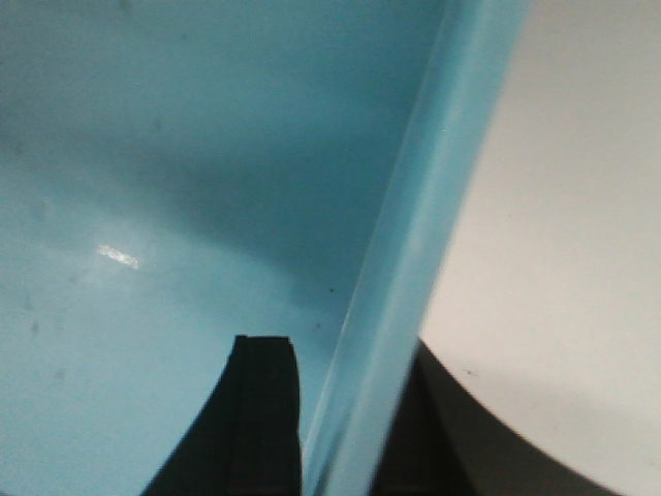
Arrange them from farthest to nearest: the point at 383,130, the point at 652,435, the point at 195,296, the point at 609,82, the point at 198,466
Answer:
the point at 609,82 → the point at 652,435 → the point at 195,296 → the point at 383,130 → the point at 198,466

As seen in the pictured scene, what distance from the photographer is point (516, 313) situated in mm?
313

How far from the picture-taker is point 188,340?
0.169 meters

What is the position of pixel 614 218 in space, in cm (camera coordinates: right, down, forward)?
(17.5, -0.8, 31.7)

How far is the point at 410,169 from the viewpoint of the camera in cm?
14.2

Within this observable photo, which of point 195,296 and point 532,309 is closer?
point 195,296

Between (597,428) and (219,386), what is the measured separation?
0.271 metres

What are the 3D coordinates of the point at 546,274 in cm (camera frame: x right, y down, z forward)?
(13.3, 2.7, 31.5)

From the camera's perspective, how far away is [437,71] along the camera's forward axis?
139 millimetres

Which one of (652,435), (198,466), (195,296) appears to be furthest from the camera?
(652,435)

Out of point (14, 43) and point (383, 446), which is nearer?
point (383, 446)

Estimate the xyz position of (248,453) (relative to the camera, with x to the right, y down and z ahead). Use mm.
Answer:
(-11, 31, 72)

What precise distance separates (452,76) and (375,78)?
22 millimetres

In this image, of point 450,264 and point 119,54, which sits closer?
point 119,54

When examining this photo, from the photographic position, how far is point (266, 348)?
0.103 m

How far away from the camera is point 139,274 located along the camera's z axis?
0.170m

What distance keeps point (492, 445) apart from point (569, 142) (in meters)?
0.308

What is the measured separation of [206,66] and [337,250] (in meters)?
0.072

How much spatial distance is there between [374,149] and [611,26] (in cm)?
28.7

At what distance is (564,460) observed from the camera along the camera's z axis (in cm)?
28.5

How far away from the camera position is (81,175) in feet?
0.539

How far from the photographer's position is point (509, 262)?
1.052 ft

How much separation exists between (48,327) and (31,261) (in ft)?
0.070
